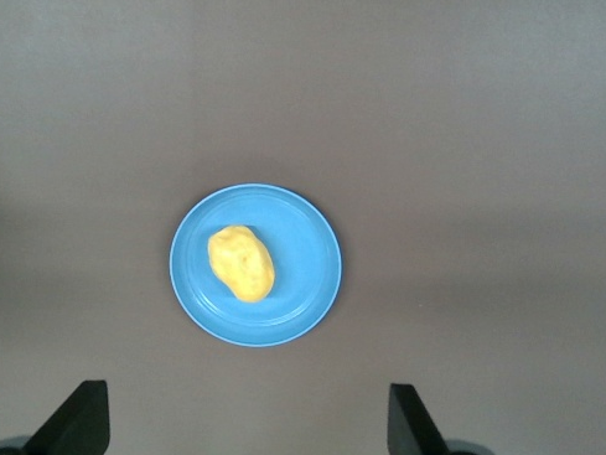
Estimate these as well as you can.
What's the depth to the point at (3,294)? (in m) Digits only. 0.582
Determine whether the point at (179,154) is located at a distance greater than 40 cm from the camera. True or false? true
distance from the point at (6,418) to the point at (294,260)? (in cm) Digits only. 44.6
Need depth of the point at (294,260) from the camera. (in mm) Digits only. 566
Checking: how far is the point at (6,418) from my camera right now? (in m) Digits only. 0.625
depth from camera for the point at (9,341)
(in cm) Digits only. 59.7
